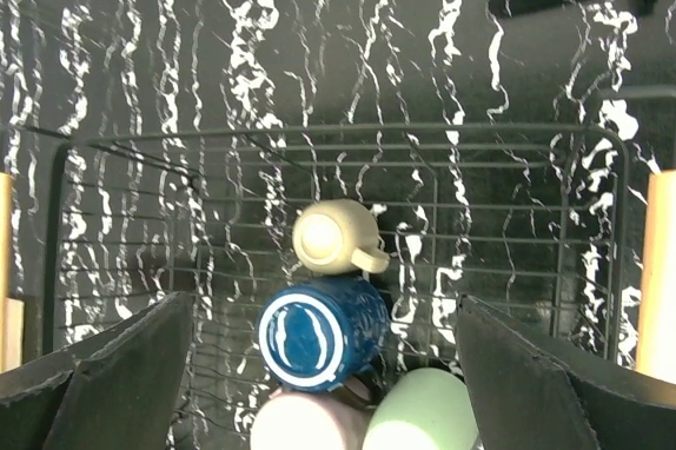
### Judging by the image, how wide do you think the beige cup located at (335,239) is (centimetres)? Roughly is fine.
~7cm

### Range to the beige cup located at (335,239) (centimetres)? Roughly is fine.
~37cm

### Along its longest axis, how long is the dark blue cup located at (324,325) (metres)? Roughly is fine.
~0.12m

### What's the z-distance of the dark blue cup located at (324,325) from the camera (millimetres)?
~342mm

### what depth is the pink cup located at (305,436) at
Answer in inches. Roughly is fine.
~14in

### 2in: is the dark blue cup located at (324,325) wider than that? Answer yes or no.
yes

